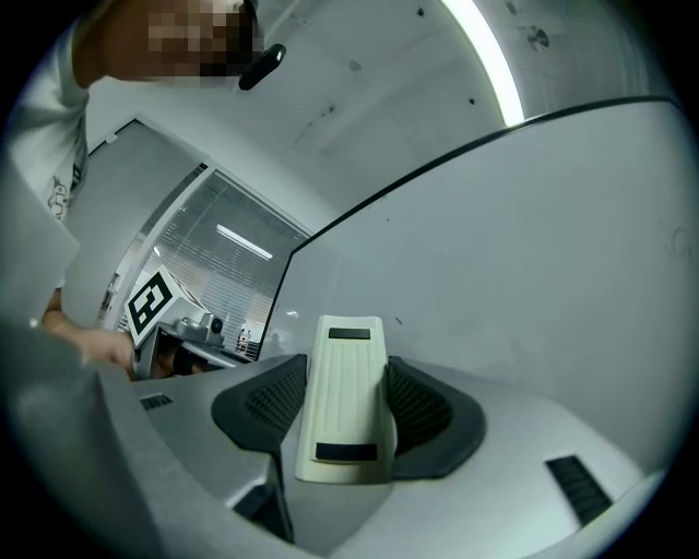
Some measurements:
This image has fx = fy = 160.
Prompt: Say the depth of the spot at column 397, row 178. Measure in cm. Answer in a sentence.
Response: The image puts the spot at column 397, row 178 at a depth of 206.3 cm.

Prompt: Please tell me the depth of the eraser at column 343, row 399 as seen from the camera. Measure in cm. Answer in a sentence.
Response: The image puts the eraser at column 343, row 399 at a depth of 8.1 cm.

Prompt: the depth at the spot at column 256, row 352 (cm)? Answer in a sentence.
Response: From the lens, the spot at column 256, row 352 is about 99.7 cm away.

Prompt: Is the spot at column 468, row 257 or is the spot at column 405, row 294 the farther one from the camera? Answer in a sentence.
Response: In terms of distance to the camera, between the spot at column 468, row 257 and the spot at column 405, row 294 the larger belongs to the spot at column 405, row 294.

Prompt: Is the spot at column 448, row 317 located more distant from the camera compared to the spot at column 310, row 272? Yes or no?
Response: No

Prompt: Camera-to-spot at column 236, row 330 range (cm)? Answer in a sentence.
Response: Looking through the camera, the spot at column 236, row 330 is about 93.3 cm away.

